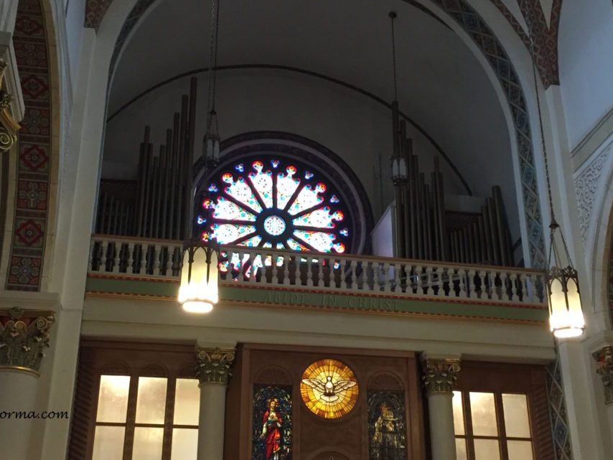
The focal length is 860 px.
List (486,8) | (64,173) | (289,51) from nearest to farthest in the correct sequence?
1. (64,173)
2. (486,8)
3. (289,51)

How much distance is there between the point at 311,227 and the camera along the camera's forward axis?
1477 centimetres

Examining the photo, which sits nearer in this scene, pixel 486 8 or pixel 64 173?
pixel 64 173

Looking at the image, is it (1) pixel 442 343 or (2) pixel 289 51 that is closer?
(1) pixel 442 343

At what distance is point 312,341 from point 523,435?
9.46ft

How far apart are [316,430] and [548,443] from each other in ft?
9.42

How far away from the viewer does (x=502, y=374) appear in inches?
424

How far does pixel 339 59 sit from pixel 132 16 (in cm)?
480

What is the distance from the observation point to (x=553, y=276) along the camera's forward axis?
726 cm

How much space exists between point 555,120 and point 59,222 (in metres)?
6.48

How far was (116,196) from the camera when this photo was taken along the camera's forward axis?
511 inches

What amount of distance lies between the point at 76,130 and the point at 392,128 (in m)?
6.79

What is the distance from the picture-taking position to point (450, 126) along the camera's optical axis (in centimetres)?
1523

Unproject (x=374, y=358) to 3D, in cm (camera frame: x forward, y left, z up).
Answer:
(1034, -82, -155)

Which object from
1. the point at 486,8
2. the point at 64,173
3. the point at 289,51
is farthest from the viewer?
the point at 289,51

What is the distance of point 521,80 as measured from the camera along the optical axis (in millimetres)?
11830

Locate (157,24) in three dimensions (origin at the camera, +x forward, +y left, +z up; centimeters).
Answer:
(1366, 237, 327)

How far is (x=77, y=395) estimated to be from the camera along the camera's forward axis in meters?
9.64

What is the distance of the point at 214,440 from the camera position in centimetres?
939

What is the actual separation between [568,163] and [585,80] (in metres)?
1.07

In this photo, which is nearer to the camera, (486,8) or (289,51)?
(486,8)

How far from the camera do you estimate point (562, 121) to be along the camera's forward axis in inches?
448

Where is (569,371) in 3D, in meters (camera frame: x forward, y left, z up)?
(10.22, -3.14, -1.69)
